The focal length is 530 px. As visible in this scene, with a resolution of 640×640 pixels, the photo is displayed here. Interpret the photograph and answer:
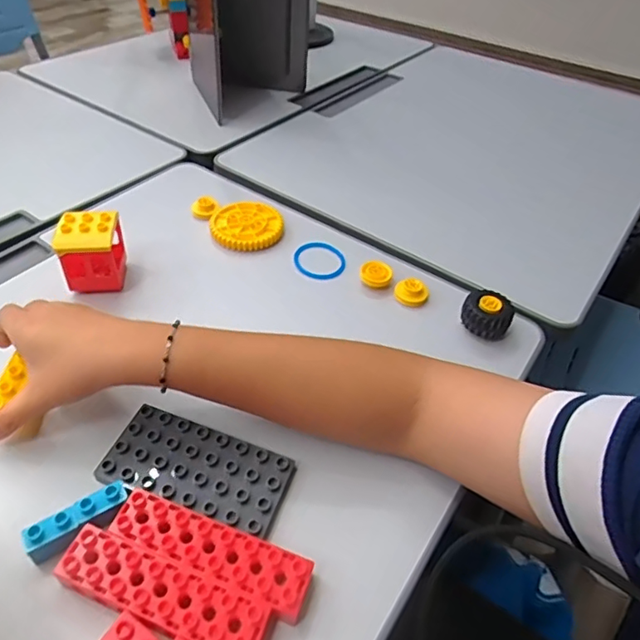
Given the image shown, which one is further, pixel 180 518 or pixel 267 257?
pixel 267 257

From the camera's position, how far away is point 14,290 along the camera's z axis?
50.5cm

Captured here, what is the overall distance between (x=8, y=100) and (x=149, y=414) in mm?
670

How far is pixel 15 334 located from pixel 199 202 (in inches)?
11.24

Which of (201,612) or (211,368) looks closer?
(201,612)

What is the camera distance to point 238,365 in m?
0.368

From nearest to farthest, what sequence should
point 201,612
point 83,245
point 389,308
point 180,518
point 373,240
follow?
point 201,612
point 180,518
point 83,245
point 389,308
point 373,240

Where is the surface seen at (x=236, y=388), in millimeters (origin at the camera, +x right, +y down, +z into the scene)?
(-59, 47, 372)

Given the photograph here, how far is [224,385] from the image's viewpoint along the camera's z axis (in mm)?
369

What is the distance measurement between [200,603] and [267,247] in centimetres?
35.4

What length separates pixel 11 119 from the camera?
0.790m

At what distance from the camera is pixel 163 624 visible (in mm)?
305

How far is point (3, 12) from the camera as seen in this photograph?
1.288 meters

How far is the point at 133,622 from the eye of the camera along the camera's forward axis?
303 mm

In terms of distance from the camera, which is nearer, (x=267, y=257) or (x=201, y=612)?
(x=201, y=612)

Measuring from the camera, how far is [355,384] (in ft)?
1.217

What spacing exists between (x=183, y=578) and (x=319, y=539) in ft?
0.292

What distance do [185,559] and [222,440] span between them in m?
0.086

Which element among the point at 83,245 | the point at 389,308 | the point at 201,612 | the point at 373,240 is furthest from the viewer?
the point at 373,240

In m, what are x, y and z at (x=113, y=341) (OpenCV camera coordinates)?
(-0.142, 0.014, 0.358)

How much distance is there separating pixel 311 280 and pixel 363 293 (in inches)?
2.20

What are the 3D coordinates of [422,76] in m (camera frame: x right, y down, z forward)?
(0.191, -0.458, 0.969)

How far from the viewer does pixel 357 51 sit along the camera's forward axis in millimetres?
1051
